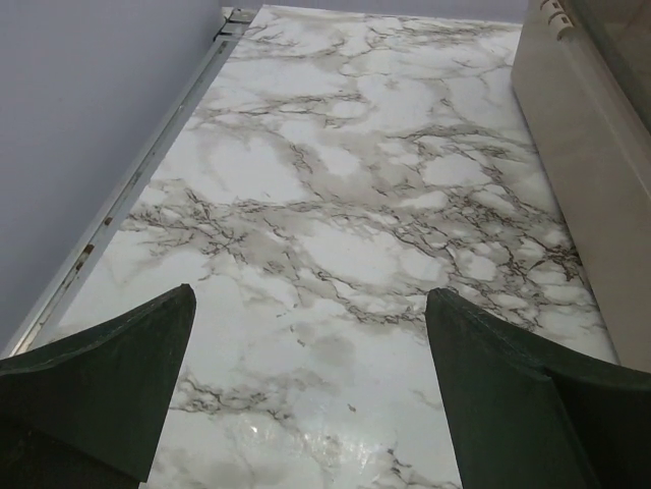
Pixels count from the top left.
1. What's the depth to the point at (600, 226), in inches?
10.0 in.
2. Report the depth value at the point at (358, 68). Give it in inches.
17.1 in.
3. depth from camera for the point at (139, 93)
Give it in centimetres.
41.2 cm.
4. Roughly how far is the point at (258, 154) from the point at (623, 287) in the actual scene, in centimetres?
29.8 cm.
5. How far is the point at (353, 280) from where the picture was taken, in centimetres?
29.5 cm.
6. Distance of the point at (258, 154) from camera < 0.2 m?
No.
